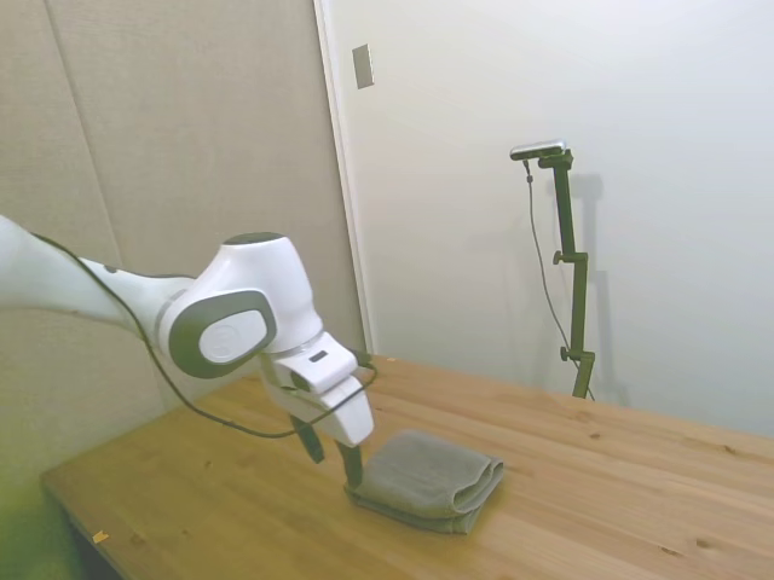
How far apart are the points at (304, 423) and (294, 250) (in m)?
0.266
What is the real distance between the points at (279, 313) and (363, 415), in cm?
15.5
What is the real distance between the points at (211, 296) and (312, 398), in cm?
18.5
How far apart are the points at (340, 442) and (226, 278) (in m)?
0.252
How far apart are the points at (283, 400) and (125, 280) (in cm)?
25.4
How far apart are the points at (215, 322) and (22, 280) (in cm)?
15.9
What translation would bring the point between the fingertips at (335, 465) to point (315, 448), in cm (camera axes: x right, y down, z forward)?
-3.2, -1.7, 2.2
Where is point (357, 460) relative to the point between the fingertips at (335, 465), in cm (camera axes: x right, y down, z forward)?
3.4, -2.3, -4.5
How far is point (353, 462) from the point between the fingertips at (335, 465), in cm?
6.2
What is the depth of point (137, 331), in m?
0.543
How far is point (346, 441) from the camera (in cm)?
59.6
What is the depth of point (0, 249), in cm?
36.3
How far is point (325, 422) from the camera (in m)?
0.582
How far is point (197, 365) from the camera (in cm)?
47.5
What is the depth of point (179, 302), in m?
0.489
